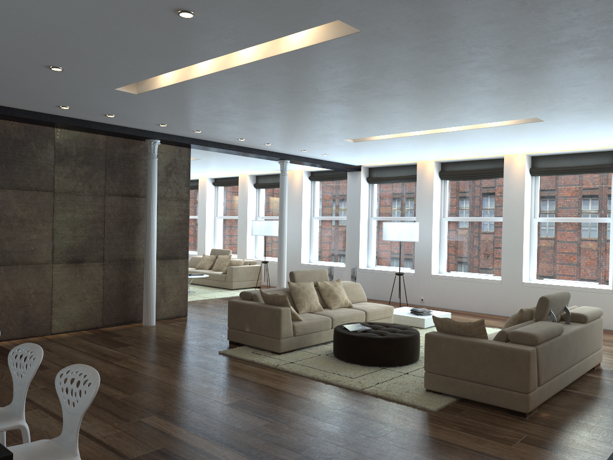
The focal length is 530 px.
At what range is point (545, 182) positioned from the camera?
9.79 metres

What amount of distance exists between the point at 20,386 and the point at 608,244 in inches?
357

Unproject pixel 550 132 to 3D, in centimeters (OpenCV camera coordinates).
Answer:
(344, -137, 749)

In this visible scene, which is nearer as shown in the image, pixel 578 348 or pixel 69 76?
pixel 69 76

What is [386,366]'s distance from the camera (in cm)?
606

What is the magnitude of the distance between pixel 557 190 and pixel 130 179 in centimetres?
744

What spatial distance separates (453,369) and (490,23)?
3030 mm

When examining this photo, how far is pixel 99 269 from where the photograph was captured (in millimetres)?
7935

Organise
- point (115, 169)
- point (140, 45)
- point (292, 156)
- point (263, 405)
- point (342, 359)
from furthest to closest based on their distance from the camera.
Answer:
point (292, 156) → point (115, 169) → point (342, 359) → point (263, 405) → point (140, 45)

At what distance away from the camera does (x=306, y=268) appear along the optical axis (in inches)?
520

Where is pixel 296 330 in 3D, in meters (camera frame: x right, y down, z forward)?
(-0.13, 1.26, 6.68)

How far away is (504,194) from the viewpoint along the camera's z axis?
9.92 m

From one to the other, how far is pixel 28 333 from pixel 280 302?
3535 millimetres

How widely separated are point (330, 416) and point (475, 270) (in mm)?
6969

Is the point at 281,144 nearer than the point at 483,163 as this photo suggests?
Yes

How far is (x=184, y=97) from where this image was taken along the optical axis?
232 inches

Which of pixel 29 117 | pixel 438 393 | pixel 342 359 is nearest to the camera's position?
pixel 438 393

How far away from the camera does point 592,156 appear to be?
919 centimetres

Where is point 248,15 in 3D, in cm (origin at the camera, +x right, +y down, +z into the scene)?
(-39, -143, 355)

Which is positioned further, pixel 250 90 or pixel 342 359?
pixel 342 359

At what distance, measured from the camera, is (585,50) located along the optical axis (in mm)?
4085

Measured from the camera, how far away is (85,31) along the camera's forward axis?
154 inches

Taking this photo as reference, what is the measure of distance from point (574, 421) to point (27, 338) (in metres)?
6.62
